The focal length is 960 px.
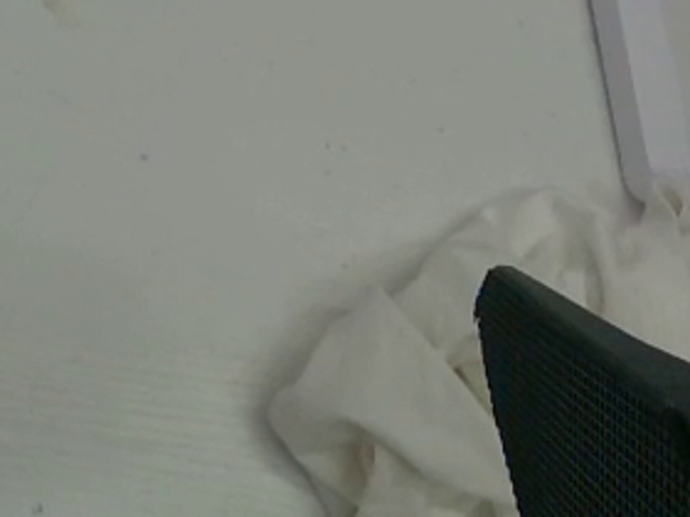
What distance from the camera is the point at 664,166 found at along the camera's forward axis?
1.597ft

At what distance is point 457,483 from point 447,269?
0.089 metres

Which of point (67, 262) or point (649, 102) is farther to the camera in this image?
point (649, 102)

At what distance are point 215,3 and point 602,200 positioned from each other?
0.705 ft

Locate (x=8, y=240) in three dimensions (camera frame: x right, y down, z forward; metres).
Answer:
(-0.141, -0.007, 0.390)

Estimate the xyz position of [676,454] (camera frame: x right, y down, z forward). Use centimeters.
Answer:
(3.0, 1.8, 9.4)

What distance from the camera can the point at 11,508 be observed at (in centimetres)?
36.0

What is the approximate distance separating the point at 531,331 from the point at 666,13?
1.545ft

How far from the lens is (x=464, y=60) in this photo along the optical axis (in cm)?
49.4

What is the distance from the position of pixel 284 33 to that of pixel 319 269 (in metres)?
0.121

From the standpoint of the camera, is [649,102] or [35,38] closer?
[35,38]

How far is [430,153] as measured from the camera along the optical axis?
470mm

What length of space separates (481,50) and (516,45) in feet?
0.069

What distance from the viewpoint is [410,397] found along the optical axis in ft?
1.205

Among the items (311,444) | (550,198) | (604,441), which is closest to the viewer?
(604,441)

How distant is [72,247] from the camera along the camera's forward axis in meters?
0.398

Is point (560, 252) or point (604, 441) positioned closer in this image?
point (604, 441)

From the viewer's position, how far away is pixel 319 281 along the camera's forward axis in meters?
0.430

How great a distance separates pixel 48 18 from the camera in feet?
1.399

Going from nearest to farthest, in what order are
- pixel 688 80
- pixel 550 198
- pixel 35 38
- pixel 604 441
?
pixel 604 441
pixel 35 38
pixel 550 198
pixel 688 80

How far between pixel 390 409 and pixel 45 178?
0.175 metres

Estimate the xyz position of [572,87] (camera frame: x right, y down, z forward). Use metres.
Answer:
(0.118, -0.090, 0.511)

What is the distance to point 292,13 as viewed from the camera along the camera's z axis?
470mm
